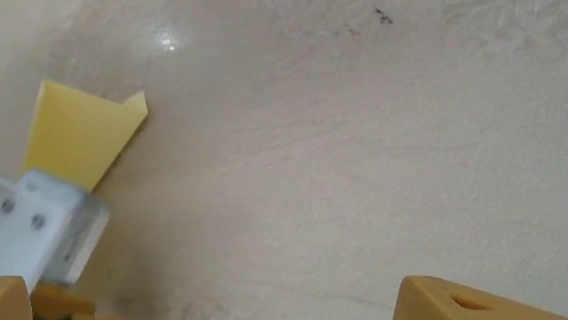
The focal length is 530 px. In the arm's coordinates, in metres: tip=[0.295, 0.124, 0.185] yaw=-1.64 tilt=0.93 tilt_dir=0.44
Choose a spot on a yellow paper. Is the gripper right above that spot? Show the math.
Yellow paper: pixel (80, 134)
Spot straight below the gripper: (429, 286)
Offset right in the image ~ -0.208 m
Offset up in the image ~ 0.095 m
Image right, in the arm's axes = (cos(yaw), sin(yaw)) = (cos(-1.64), sin(-1.64)) = (-0.069, -0.998)
Image up, in the arm's axes = (-sin(yaw), cos(yaw)) = (0.998, -0.069)
Move = offset right * image right + offset up * image up = -0.208 * (-0.069, -0.998) + 0.095 * (0.998, -0.069) = (0.109, 0.201) m
Goal = tip + move = (0.295, 0.124) + (0.109, 0.201) = (0.404, 0.325) m
Distance to move = sqrt(0.109**2 + 0.201**2) = 0.229 m
Lined up (within 0.02 m)? 0.229 >= 0.02, so no
